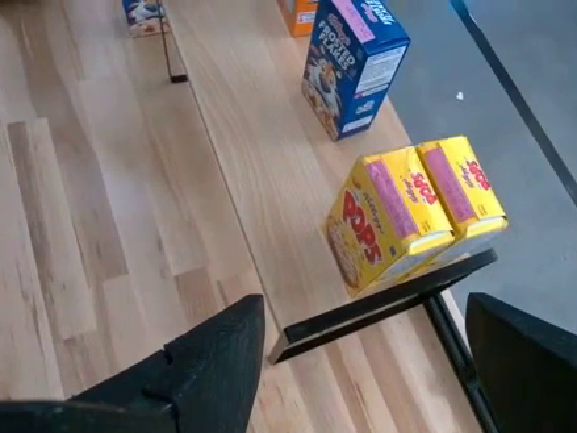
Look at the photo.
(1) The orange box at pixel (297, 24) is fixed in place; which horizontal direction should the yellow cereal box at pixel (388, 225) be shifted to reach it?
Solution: left
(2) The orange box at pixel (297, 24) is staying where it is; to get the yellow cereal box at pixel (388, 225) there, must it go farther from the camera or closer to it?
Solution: farther
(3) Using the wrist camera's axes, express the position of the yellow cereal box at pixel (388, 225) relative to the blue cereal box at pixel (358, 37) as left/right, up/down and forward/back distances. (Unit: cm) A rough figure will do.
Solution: 2 to the right; 14 down; 4 back
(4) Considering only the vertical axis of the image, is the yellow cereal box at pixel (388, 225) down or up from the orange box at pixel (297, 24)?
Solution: down
